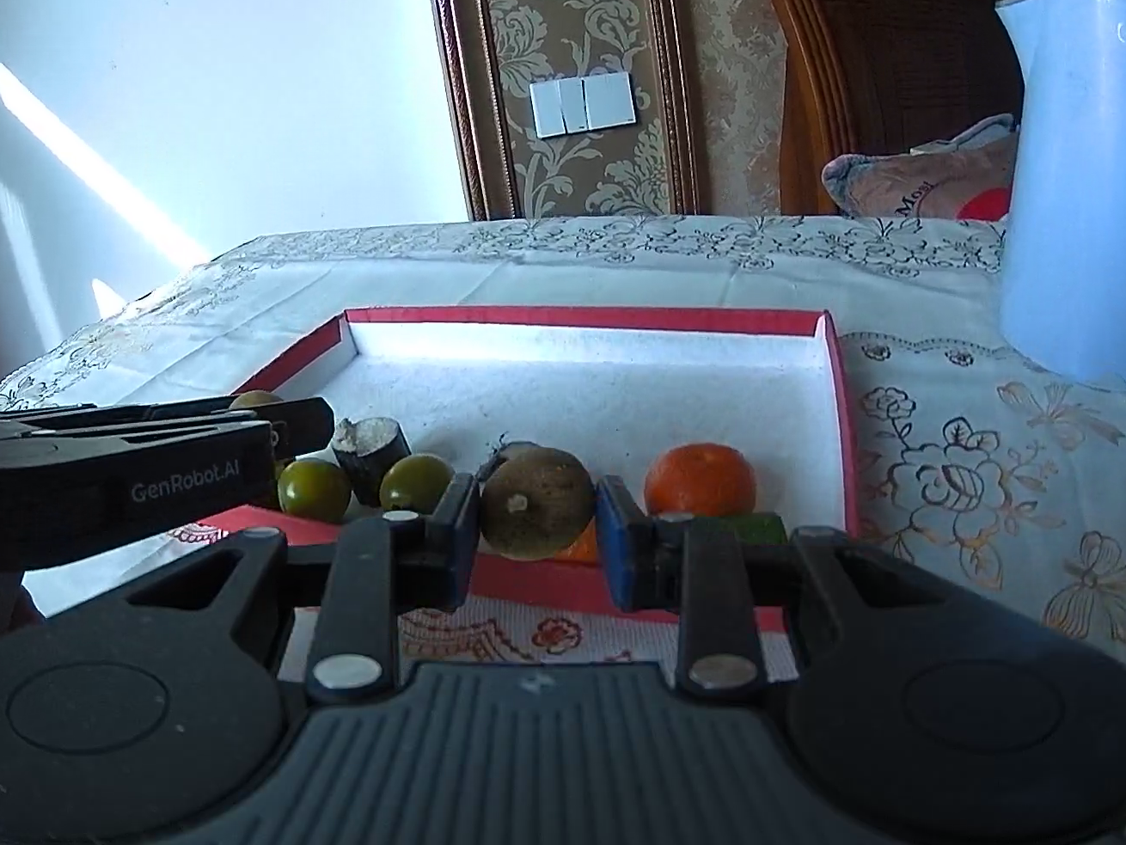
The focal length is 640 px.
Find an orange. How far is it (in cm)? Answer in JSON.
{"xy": [705, 480], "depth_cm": 22.4}
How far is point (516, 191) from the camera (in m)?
1.015
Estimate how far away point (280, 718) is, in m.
0.047
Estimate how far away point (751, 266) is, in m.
0.489
